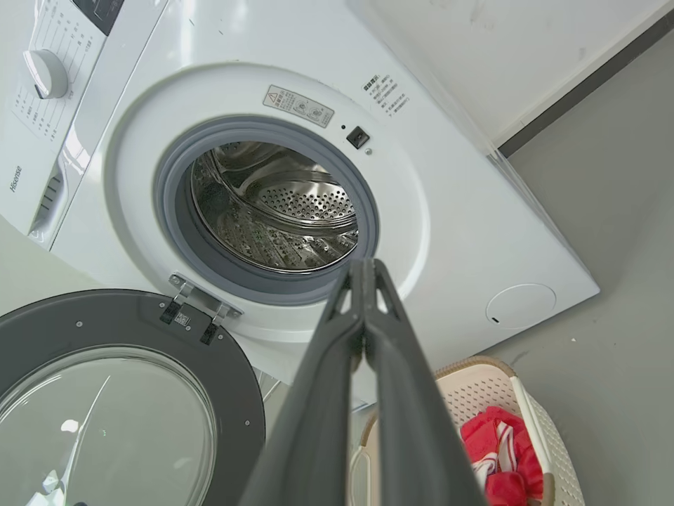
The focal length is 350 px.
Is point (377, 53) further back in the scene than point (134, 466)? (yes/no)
No.
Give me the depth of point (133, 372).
53.2 cm.
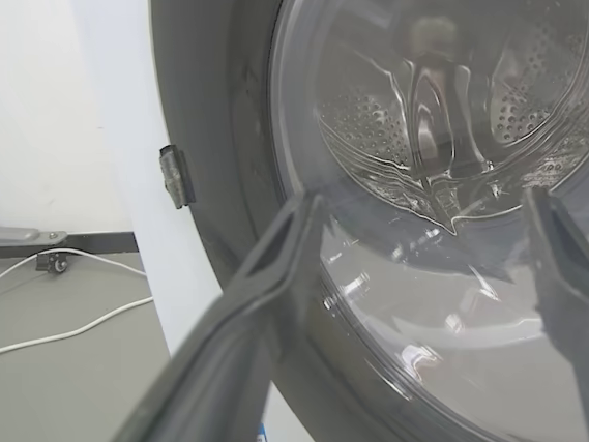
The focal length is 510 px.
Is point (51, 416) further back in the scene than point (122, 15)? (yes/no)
Yes.
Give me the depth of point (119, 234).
123.8 cm.
